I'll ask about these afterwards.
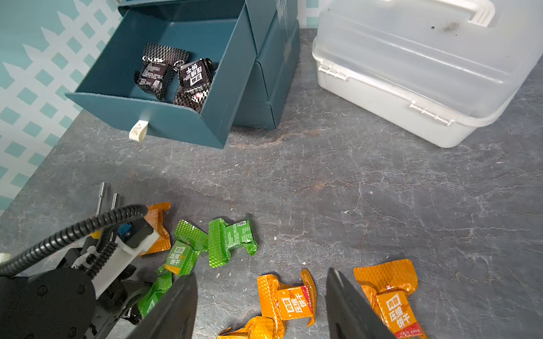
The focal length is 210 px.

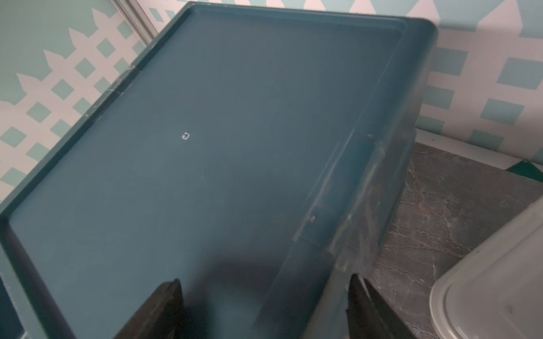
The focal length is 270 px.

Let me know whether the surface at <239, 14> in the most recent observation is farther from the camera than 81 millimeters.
Yes.
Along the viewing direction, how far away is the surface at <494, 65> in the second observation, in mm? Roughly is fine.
263 millimeters.
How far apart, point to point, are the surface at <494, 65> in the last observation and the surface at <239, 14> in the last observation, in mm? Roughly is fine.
251 millimeters.
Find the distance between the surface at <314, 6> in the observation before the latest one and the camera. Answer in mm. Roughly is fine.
520 millimeters.
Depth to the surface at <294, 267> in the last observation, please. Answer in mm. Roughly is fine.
93 millimeters.
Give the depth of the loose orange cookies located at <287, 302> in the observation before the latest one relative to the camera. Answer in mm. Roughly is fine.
274 millimeters.
